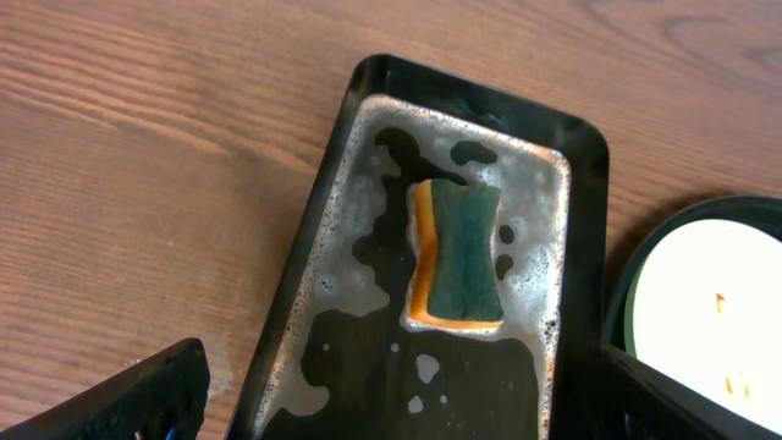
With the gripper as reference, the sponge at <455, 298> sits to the right.
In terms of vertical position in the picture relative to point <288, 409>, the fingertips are further up.
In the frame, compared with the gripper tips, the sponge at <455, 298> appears higher.
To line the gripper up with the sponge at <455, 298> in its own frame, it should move 36 mm to the right and 72 mm down.
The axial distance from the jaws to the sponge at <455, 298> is 119 mm.
